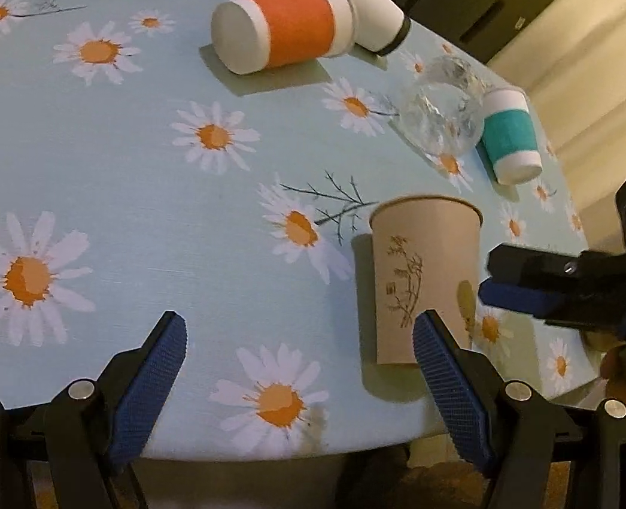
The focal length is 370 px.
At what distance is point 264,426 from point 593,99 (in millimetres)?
1218

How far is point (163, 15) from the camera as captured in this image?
0.730 feet

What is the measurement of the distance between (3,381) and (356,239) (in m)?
0.211

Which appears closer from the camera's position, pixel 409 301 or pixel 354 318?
pixel 409 301

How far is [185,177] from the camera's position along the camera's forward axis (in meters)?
0.189

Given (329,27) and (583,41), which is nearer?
(329,27)

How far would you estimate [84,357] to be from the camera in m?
0.134

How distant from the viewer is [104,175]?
0.166 m

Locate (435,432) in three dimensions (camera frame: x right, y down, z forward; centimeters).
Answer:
(7.8, 11.4, 20.7)

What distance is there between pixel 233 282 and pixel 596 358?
0.456 metres

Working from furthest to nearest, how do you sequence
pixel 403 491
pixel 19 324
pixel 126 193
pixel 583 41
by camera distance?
pixel 583 41, pixel 403 491, pixel 126 193, pixel 19 324

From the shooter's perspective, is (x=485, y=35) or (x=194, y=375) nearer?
(x=194, y=375)

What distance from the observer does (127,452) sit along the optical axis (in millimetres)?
69

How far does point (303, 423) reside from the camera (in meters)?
0.172

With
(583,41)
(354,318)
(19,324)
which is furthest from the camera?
(583,41)

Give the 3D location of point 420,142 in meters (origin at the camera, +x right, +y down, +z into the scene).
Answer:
(0.096, -0.097, 0.307)

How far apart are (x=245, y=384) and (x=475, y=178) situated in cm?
29.3

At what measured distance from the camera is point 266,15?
195mm

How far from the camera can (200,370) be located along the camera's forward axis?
15.8cm

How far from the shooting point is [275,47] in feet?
0.689

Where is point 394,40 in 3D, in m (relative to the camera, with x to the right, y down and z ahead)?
(0.079, -0.202, 0.304)

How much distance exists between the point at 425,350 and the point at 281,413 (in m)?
0.090

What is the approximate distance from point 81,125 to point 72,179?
0.036 m
